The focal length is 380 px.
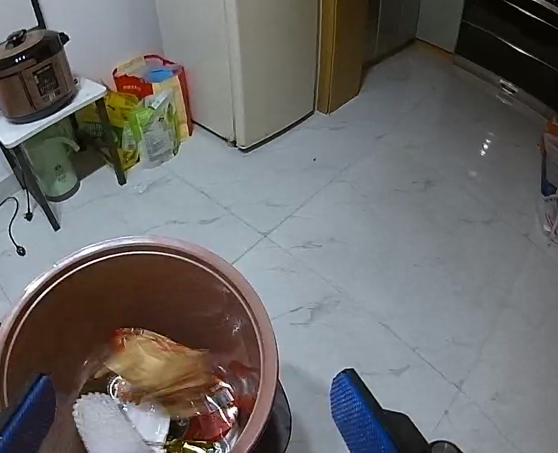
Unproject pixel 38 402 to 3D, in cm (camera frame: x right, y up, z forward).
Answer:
(-6.3, -4.7, 8.0)

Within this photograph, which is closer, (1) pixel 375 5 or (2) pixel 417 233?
(2) pixel 417 233

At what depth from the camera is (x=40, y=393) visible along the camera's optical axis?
83mm

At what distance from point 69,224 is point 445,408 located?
1421 millimetres

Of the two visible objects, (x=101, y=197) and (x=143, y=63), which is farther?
(x=143, y=63)

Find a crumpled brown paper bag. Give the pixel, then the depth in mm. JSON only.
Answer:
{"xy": [161, 362], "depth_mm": 387}

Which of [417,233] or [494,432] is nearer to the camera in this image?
[494,432]

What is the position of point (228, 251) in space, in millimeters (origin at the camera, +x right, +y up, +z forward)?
(-165, -81, 1239)

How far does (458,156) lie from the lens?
1.706 m

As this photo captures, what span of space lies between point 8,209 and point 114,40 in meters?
0.877

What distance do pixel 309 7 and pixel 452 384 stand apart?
1423mm

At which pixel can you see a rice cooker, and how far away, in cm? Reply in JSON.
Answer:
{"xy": [31, 76], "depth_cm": 89.0}

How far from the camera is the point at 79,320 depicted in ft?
1.189

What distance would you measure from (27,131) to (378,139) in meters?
1.435

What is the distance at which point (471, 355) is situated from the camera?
1043 mm

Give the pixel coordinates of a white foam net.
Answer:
[115,443]

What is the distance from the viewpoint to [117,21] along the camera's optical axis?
4.550 feet

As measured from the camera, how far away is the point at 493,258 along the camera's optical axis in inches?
51.44

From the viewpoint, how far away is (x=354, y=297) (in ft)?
3.785

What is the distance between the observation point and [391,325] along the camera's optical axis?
1.097 m
